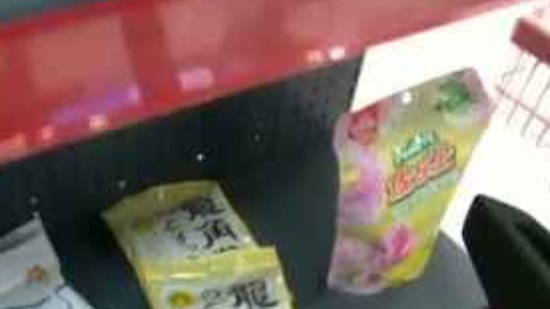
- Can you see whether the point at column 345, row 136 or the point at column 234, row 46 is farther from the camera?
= point at column 345, row 136
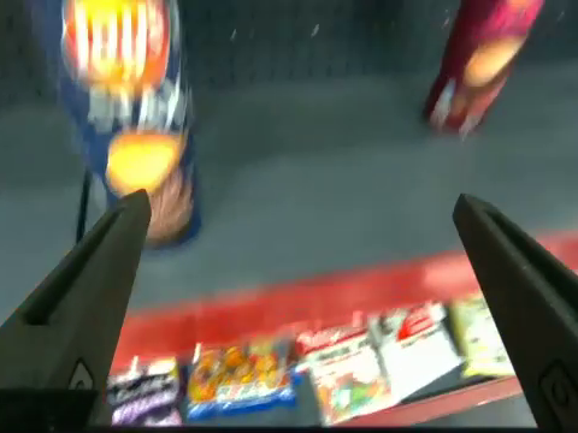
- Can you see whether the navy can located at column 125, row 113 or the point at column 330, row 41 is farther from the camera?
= point at column 330, row 41
